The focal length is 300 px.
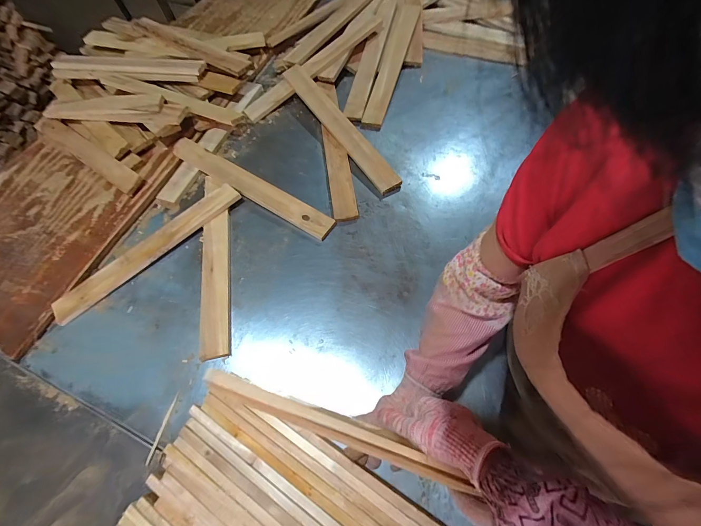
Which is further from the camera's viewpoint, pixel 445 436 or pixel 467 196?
pixel 467 196

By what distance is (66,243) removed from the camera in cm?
74.4

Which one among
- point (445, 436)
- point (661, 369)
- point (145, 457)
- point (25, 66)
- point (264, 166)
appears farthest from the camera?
point (25, 66)

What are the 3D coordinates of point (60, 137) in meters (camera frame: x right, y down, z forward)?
(-0.863, -0.372, 0.898)

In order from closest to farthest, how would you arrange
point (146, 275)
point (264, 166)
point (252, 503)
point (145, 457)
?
point (252, 503)
point (145, 457)
point (146, 275)
point (264, 166)

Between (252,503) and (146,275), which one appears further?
(146,275)

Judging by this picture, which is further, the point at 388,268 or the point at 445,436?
the point at 388,268

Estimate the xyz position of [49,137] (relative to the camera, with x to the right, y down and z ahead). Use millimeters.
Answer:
(-901, -377, 905)

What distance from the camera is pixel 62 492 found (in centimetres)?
52.3

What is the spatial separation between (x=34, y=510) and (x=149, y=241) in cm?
51.7

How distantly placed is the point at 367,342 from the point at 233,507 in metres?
0.330

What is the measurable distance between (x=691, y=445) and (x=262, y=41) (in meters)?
1.264

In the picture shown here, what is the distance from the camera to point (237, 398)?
504mm

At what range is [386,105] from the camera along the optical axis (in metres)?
0.841

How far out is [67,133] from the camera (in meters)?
0.901

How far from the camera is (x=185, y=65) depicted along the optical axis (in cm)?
91.4

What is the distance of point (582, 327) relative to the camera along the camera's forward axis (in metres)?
0.226

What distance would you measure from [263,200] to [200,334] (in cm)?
34.6

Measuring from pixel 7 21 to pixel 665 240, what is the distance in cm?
244.4

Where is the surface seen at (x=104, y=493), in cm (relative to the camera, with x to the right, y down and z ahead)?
(-42.1, 39.4, 51.6)

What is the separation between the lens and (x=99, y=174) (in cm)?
80.9

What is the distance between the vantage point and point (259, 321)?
2.106 feet

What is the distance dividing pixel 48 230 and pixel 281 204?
1.959ft
